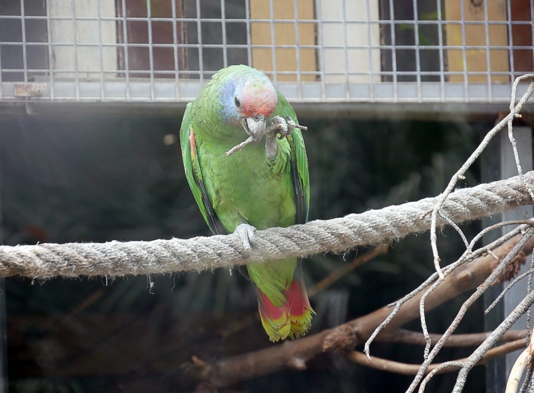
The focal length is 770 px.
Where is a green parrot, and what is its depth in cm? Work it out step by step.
Location: (253, 182)
Opposite edges: (222, 69), (291, 336)
Apparent span = sqrt((291 - 222)**2 + (336 - 69)**2) = 276 px
Physical span ~ 31.0 cm
Depth = focal length * physical span / apparent span = 770 * 31.0 / 276 = 86.5 cm
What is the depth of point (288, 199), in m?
0.886
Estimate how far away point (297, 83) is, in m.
0.923
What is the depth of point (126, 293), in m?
1.131
